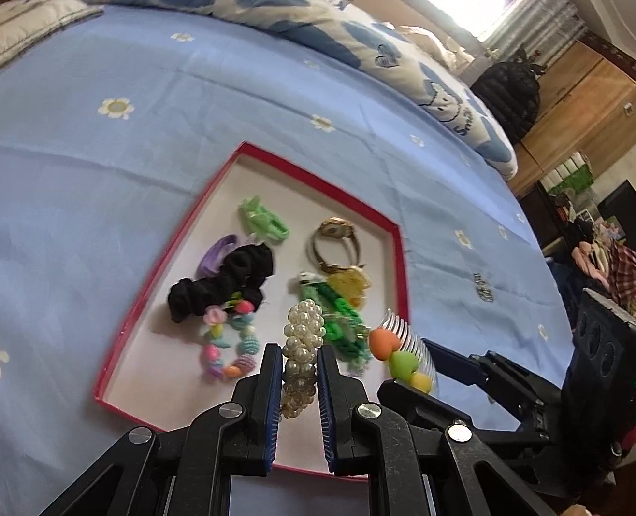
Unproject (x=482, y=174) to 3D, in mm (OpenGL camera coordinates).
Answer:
(584, 301, -915)

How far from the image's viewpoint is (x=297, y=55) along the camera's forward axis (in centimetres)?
62.8

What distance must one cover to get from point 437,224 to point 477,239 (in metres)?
0.155

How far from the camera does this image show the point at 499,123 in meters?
1.833

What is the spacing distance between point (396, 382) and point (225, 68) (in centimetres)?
51.7

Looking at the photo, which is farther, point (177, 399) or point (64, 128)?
point (64, 128)

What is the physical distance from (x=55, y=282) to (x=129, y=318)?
0.075 meters

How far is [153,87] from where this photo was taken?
30.9cm

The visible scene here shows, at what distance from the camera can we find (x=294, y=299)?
0.814ft

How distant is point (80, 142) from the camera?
211 millimetres

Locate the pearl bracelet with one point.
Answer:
(305, 342)

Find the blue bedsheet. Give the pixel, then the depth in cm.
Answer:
(70, 163), 19.5 cm

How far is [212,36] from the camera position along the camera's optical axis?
483mm

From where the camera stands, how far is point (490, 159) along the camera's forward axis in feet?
3.474

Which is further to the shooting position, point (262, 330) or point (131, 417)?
point (262, 330)

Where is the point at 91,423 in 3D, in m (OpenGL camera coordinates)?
(-0.127, -0.092, -0.113)

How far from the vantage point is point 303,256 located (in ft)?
0.925

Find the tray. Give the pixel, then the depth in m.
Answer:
[401,270], 0.315 m

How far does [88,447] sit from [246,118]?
1.300ft

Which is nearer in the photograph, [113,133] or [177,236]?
[177,236]
